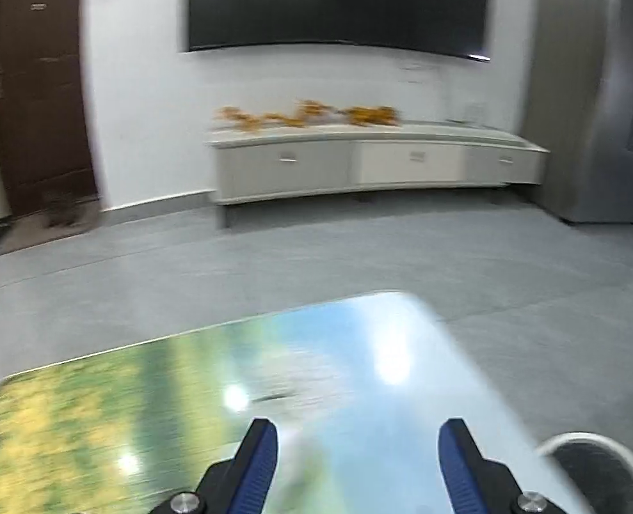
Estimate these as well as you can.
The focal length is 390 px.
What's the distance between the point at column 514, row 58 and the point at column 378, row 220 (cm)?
140.8 cm

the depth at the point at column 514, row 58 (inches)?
78.3 in

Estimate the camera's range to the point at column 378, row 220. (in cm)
187.2 cm

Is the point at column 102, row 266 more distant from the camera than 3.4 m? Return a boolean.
false

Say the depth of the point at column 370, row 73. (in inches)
74.0 in

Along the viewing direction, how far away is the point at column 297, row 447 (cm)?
31.8 cm

